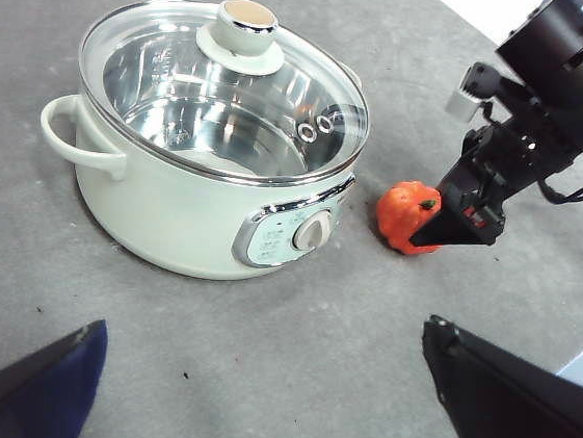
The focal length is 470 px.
From the camera's view, to catch the orange pumpkin before it topples sideways into the lid, put the support on its left or right side?
Answer: Left.
Left or right: which direction should I push the orange pumpkin to widen its gap from the photo's centre line?
Answer: Right.
Tearing strips off a print of this image starting at its top, which of the knob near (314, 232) or the lid is torn away first?
Answer: The lid.
